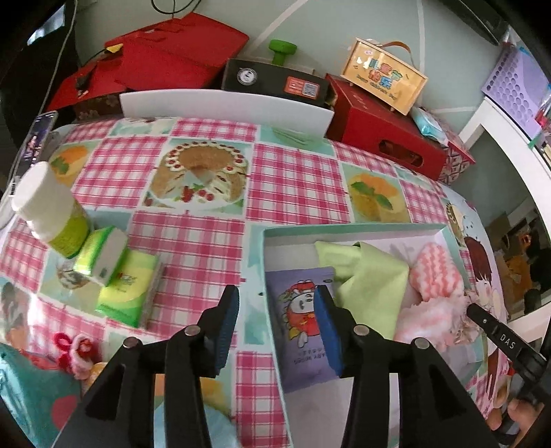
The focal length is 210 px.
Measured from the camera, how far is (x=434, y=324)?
0.470 feet

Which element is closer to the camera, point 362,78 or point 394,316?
point 394,316

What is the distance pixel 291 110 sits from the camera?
30.9 centimetres

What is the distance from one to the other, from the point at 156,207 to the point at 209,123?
0.159 meters

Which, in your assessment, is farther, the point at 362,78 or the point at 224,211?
the point at 362,78

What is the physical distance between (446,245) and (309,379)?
28.0 centimetres

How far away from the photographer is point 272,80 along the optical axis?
275 mm

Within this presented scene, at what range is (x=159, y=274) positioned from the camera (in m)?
0.159

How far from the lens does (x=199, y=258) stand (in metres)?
0.183

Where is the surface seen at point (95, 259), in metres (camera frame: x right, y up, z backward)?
(-0.132, -0.017, -0.114)

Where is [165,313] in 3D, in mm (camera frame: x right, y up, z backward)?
(-92, -64, -152)

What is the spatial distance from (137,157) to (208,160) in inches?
3.97

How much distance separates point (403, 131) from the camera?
364 mm

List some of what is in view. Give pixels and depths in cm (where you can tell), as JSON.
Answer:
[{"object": "pink-and-white striped cloth", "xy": [436, 272], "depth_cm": 20.0}, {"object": "green cloth", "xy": [372, 279], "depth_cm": 15.7}, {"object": "teal-rimmed white tray", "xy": [351, 229], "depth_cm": 20.4}, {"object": "black box", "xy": [276, 81], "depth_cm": 27.6}, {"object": "white-capped green bottle", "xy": [52, 210]}, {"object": "purple wipes pack", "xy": [303, 321], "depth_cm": 15.2}]

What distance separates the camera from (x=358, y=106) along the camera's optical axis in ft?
1.139

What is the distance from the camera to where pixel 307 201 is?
238 mm

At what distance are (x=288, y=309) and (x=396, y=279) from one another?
0.310 feet

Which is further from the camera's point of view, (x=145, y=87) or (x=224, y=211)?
(x=145, y=87)
